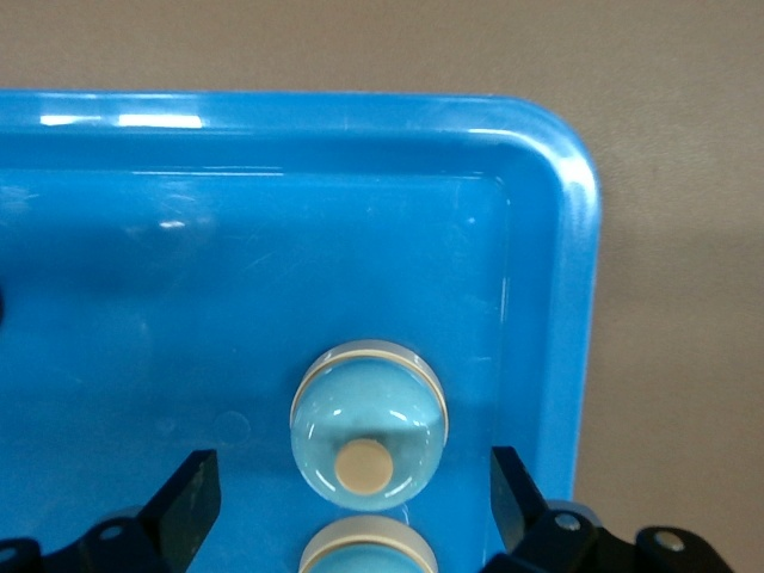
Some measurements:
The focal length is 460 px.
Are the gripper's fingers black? Yes, they are black.
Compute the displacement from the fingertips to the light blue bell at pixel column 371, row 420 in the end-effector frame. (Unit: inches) 0.2 inches to the right, then 0.6 inches up, then 0.1 inches back
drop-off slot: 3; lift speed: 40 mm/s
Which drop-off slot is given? The drop-off slot given is 3.
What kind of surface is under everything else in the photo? Everything rests on a plain brown or tan surface.
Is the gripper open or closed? It is open.
